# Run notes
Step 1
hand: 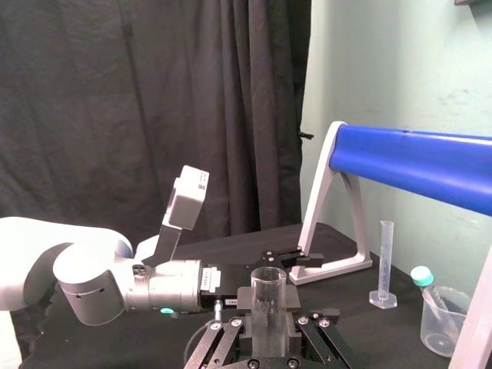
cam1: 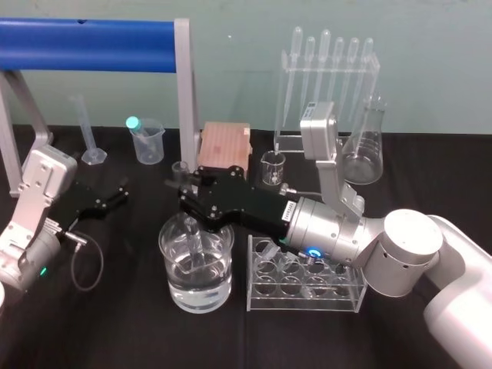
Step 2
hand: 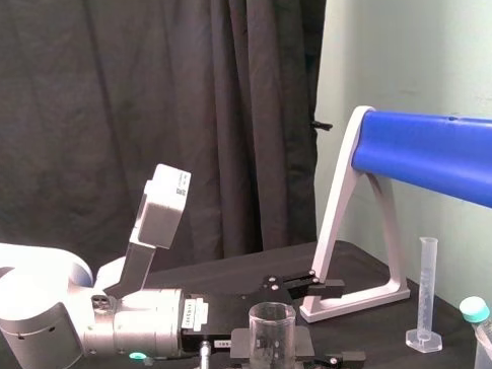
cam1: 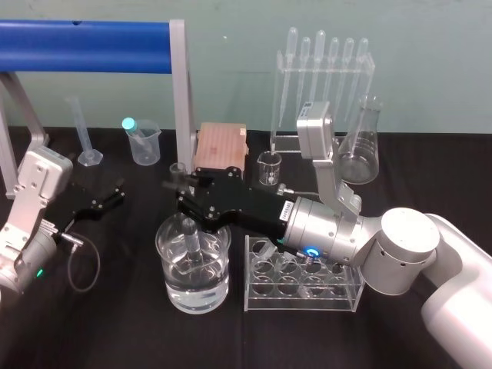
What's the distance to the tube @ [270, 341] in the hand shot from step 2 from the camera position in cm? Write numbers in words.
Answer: Fourteen centimetres.
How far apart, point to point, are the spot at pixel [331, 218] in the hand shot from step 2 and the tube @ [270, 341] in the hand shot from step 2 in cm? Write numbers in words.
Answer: Thirty-seven centimetres.
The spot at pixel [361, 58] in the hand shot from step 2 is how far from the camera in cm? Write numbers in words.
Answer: One hundred twelve centimetres.
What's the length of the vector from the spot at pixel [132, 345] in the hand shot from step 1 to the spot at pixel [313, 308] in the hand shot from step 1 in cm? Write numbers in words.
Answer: Twenty-seven centimetres.
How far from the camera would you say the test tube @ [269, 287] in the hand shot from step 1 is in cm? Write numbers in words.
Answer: Fourteen centimetres.
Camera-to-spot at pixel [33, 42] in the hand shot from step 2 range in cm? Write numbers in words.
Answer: One hundred three centimetres.
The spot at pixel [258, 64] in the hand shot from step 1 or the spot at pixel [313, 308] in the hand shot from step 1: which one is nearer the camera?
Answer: The spot at pixel [313, 308] in the hand shot from step 1.
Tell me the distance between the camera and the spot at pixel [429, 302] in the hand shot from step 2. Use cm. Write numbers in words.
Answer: Forty-six centimetres.
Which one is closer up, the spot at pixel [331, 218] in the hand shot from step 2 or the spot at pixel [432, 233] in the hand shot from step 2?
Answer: The spot at pixel [331, 218] in the hand shot from step 2.
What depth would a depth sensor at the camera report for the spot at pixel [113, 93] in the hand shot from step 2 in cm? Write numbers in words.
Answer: One hundred eight centimetres.
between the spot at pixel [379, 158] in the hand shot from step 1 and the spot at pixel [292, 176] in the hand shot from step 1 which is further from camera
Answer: The spot at pixel [292, 176] in the hand shot from step 1.
